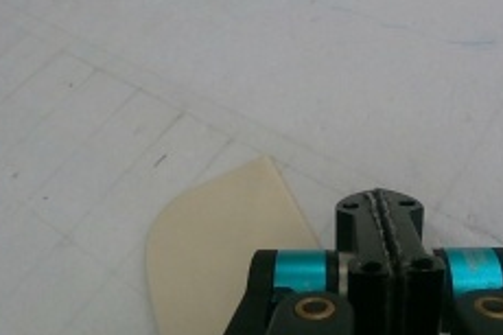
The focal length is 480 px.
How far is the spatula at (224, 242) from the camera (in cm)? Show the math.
True span ≈ 4.4 cm
Opposite edges: (153, 314), (285, 183)
Span in pixels = √((285 - 153)² + (314 - 183)²) = 186 px
Distance from the camera = focal length × true span / span in pixels = 480 × 4.4 / 186 = 11.4 cm
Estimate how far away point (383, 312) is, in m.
0.074
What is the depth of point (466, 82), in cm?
12.9
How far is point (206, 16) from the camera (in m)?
0.156
